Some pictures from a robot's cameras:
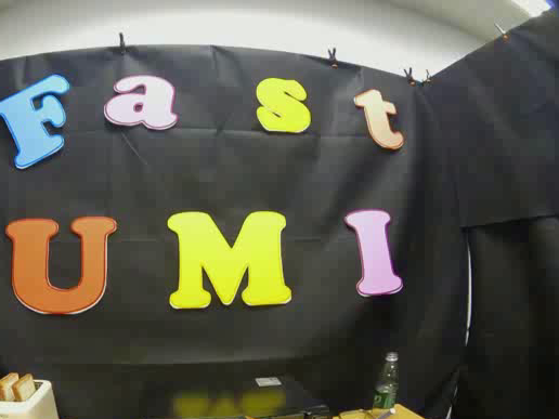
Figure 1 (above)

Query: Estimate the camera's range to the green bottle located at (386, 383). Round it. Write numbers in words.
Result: seventy-one centimetres
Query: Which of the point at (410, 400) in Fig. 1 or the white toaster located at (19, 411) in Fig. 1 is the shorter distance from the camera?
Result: the white toaster located at (19, 411) in Fig. 1
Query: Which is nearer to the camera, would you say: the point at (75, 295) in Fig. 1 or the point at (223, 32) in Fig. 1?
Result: the point at (75, 295) in Fig. 1
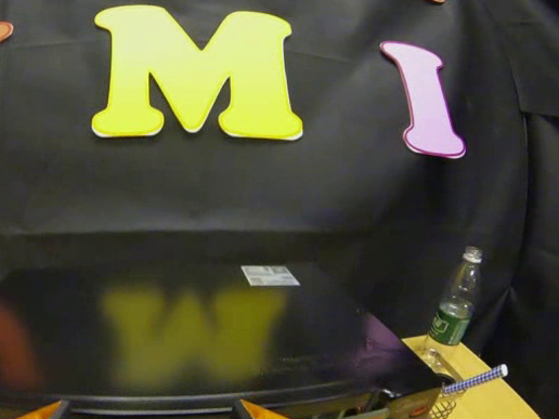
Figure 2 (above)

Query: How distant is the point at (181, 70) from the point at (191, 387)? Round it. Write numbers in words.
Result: fifty-two centimetres
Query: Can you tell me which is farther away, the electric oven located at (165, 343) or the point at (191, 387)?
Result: the electric oven located at (165, 343)
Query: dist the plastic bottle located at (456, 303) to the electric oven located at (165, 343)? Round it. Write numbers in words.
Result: forty-three centimetres
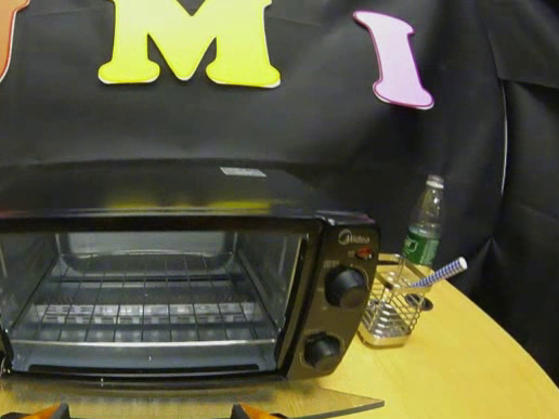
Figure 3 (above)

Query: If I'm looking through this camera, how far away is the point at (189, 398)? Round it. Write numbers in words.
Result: twenty-six centimetres
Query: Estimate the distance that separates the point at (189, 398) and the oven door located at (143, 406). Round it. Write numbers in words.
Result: four centimetres
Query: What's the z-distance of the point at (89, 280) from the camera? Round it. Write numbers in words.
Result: thirty-five centimetres
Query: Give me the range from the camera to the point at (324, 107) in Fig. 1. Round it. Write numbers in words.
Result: one hundred nineteen centimetres
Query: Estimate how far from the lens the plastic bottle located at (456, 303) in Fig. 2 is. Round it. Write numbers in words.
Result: forty-four centimetres
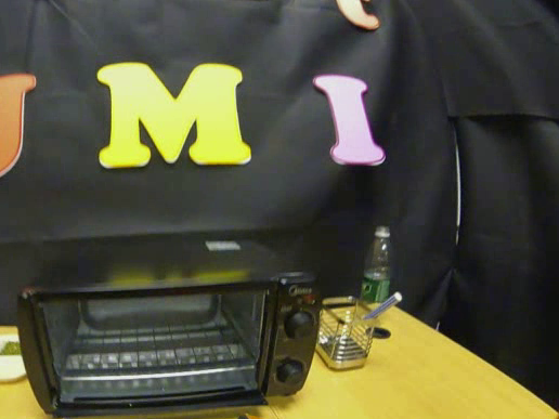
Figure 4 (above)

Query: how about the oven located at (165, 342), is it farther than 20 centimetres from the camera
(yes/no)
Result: yes
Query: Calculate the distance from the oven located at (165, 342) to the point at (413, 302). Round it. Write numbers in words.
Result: eighty-one centimetres
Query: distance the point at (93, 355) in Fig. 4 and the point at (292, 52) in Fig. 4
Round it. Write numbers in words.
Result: ninety-one centimetres
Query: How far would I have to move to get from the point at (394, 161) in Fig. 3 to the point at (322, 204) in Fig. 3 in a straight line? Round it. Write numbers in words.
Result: fifty-two centimetres
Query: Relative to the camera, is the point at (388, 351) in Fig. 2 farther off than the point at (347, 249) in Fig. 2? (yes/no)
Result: no
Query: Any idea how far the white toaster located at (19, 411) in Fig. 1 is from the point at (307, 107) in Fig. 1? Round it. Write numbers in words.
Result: one hundred twenty-five centimetres
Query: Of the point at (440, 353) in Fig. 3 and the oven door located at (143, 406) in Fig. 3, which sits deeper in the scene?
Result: the point at (440, 353) in Fig. 3
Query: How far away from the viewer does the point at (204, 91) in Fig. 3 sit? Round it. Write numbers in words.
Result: sixty centimetres
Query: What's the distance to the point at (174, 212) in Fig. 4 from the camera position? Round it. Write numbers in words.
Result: seventy-two centimetres
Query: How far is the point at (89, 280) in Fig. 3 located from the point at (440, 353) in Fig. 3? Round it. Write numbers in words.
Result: forty-six centimetres
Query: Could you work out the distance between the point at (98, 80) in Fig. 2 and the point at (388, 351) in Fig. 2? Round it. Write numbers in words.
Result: fifty-four centimetres
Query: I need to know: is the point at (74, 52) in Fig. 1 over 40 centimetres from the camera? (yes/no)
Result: yes
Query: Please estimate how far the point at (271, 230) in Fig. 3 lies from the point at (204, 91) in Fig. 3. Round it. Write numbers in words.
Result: forty-seven centimetres
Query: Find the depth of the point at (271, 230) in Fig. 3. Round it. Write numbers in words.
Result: twenty-four centimetres
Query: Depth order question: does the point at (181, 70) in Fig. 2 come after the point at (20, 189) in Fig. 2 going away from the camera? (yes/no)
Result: yes
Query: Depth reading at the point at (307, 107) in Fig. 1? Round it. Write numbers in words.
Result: one hundred seventeen centimetres
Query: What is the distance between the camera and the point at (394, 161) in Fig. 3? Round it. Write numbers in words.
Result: seventy-four centimetres
